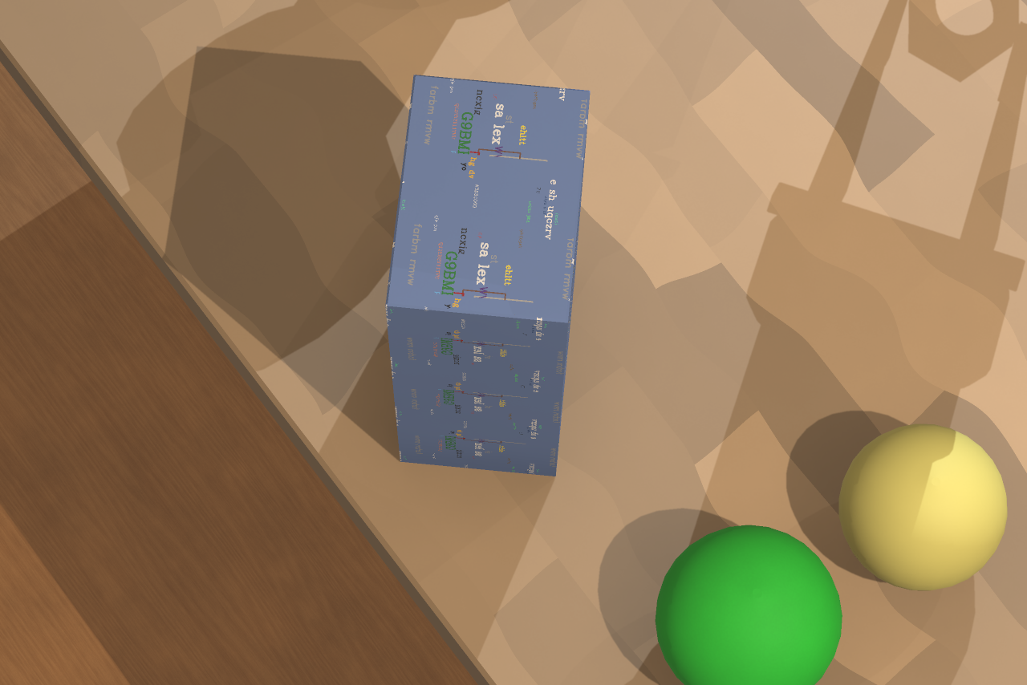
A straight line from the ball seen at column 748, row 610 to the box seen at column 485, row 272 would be 0.174 m long.
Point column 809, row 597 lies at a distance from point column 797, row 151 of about 0.229 m.
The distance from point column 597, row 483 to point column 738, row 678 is 0.123 m.
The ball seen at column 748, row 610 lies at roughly 1.009 m from the camera.
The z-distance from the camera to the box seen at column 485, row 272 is 0.944 m.
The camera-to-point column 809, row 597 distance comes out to 1.017 m.
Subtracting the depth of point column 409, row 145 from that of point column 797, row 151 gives 0.196 m.
